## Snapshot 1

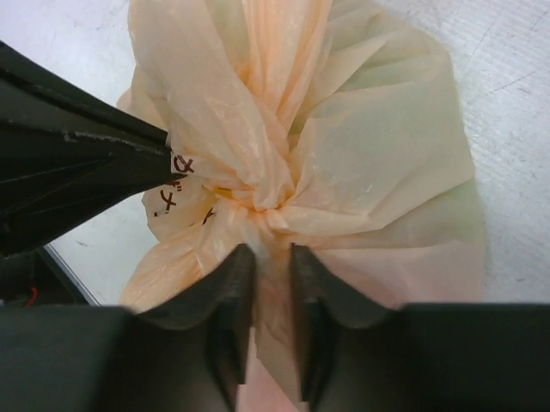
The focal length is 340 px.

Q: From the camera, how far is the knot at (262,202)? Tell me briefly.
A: Close to 132 millimetres.
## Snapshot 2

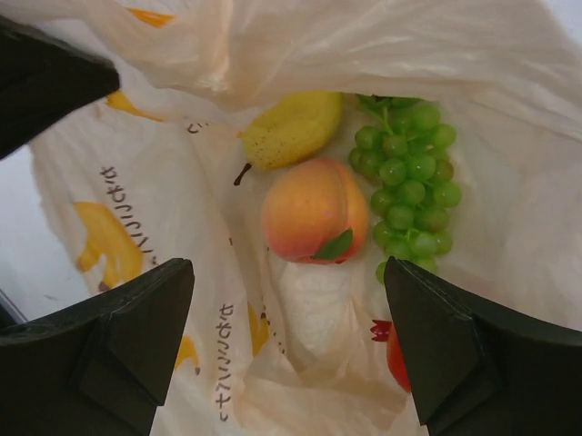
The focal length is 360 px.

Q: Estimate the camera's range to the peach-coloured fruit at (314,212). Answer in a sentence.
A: It's about 226 millimetres away.
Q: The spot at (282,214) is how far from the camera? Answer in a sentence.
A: Its depth is about 235 millimetres.
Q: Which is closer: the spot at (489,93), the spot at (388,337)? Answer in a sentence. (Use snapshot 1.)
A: The spot at (388,337) is the nearer one.
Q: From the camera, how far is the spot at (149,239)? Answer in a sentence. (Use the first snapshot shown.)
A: I'd estimate 323 millimetres.
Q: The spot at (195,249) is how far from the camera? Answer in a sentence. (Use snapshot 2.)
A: That's 224 millimetres.
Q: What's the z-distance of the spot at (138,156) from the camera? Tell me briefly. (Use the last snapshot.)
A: Around 206 millimetres.
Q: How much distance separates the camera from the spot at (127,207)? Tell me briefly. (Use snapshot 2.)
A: Around 203 millimetres.
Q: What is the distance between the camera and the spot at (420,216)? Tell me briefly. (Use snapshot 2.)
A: Somewhere near 252 millimetres.
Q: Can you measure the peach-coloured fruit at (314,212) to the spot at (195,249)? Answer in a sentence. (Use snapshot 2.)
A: It comes to 78 millimetres.
